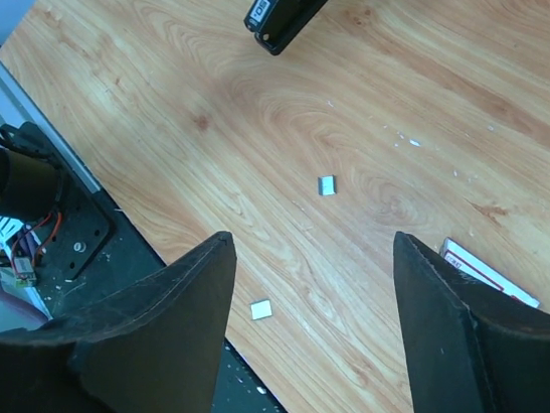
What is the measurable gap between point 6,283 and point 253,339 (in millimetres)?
297

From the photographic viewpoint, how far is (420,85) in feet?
1.051

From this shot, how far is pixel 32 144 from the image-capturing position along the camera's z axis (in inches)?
18.86

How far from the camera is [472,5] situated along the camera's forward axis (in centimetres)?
31.4

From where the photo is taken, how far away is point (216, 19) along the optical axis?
0.428 m

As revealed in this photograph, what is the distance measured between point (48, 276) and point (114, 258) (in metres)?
0.081

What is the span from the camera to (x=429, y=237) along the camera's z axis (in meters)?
0.296

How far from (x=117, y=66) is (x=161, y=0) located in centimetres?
8.6

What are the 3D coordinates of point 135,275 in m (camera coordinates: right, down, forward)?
(-0.125, 0.062, 0.405)

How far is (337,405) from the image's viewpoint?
303 mm

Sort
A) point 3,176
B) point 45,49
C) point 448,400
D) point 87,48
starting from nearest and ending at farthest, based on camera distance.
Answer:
point 448,400 → point 3,176 → point 87,48 → point 45,49

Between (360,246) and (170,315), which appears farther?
(360,246)

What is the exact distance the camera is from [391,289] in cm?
30.1

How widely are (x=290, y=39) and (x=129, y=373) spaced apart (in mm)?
358

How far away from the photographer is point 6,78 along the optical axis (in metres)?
0.563

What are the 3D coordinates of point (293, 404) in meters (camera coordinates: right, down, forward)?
(0.014, 0.144, 0.317)

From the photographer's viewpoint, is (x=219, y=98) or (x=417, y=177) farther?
(x=219, y=98)

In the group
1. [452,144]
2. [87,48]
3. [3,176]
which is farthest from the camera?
[87,48]

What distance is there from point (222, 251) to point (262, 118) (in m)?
0.264

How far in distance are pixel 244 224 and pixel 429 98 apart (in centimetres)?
17.9

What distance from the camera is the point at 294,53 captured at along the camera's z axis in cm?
37.9

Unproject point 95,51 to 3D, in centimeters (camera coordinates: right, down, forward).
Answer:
(-20.2, -17.5, 50.0)

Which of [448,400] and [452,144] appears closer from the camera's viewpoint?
[448,400]
